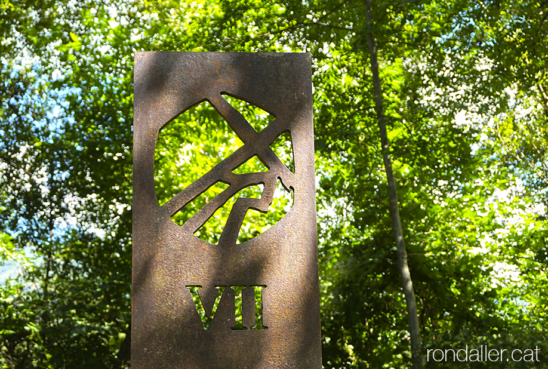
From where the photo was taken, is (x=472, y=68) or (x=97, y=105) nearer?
(x=472, y=68)

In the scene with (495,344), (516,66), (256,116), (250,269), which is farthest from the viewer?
(256,116)

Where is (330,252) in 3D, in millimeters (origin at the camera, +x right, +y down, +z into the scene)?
(700, 848, 6711)

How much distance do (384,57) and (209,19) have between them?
7.12 feet

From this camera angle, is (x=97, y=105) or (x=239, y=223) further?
(x=97, y=105)

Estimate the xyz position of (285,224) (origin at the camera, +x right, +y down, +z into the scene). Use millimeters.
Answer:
(64, 229, 3125)

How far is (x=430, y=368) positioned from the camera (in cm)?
517

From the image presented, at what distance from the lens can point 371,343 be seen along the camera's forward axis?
6.49 meters

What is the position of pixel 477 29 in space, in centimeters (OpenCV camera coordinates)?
(200, -153, 532)

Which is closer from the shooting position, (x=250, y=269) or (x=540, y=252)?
(x=250, y=269)

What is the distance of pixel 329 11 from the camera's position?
18.2ft

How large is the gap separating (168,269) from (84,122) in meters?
4.87

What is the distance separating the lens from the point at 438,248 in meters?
5.89

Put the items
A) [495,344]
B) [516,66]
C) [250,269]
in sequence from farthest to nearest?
1. [516,66]
2. [495,344]
3. [250,269]

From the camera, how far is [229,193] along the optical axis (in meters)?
3.14

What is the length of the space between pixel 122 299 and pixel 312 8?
4.18 m

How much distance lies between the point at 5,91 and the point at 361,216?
5.28 meters

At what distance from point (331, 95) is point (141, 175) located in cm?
376

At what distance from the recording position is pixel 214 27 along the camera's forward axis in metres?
6.10

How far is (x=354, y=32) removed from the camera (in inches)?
209

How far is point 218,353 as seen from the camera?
2922 millimetres

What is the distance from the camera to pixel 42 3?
754cm

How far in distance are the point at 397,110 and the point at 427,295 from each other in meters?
2.10
